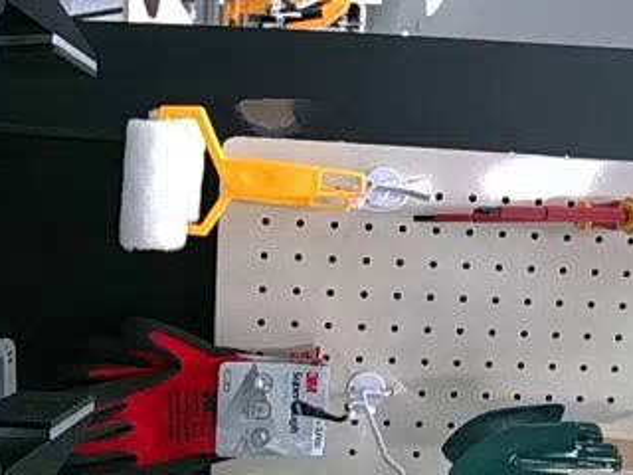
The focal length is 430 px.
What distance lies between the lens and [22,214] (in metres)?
0.373

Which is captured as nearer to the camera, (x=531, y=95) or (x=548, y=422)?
(x=548, y=422)

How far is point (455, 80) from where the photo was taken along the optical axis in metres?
0.392

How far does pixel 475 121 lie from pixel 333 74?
137 mm

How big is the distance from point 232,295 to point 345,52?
240mm

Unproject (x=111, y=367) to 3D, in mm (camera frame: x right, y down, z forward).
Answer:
(-178, 113, 365)

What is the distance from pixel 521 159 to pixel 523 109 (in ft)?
0.192

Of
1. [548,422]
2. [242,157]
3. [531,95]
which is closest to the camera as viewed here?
[548,422]

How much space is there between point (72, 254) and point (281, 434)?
0.797 ft

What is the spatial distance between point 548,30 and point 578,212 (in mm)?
1412

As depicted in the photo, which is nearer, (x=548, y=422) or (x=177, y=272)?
(x=548, y=422)

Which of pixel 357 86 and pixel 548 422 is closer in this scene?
pixel 548 422

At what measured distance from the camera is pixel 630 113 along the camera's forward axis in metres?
0.400

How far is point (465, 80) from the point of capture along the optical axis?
39.3 cm

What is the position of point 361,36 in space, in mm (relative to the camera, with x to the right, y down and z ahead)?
(40, -183, 388)

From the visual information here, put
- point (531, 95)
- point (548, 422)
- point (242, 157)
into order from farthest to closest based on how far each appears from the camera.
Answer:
1. point (531, 95)
2. point (242, 157)
3. point (548, 422)

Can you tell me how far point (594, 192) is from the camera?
375 millimetres

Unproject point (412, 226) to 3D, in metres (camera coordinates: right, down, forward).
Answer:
(0.081, -0.009, 0.368)

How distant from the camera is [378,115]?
39.3cm

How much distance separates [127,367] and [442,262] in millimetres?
286

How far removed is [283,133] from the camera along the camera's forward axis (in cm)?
39.3

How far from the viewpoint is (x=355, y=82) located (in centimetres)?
39.0

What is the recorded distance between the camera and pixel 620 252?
1.253ft
